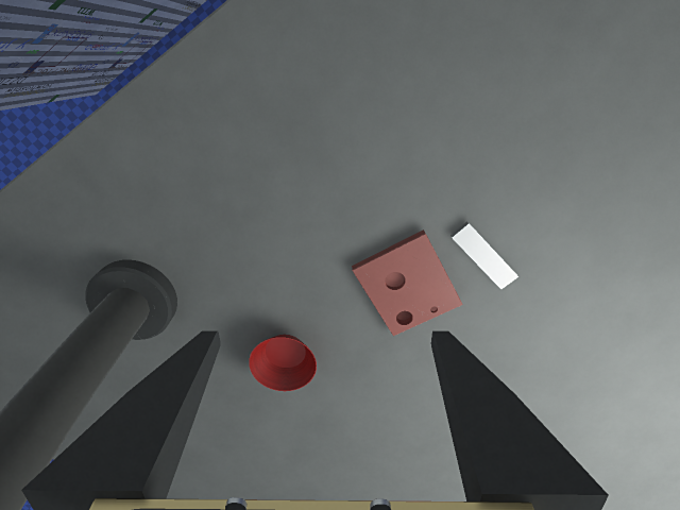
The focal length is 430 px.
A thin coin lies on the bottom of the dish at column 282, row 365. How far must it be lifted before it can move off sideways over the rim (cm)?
2 cm.
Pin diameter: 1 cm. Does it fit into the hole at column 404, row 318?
Yep.
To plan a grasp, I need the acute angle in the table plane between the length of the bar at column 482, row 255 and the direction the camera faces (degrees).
46 degrees.
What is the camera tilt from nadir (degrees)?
25 degrees.
